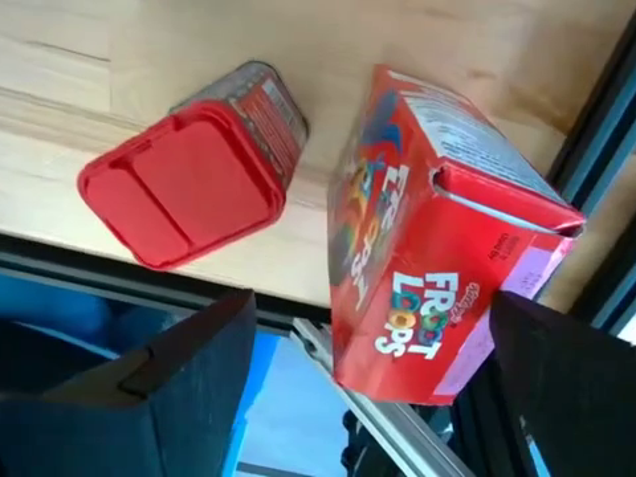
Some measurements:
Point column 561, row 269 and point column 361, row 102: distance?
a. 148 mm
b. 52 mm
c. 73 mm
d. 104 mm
a. 148 mm
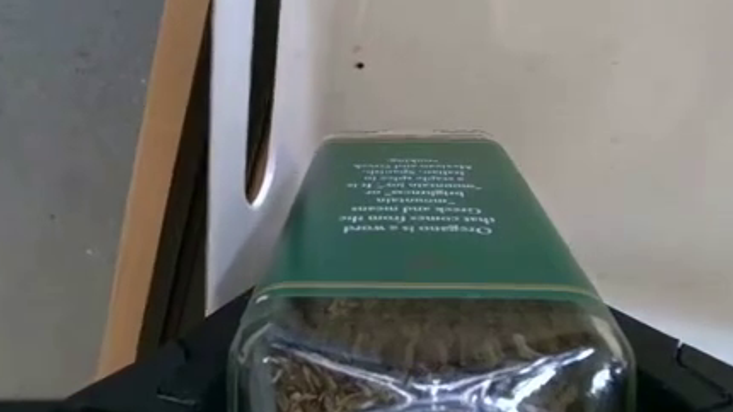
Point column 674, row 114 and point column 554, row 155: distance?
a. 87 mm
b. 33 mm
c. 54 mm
b. 33 mm
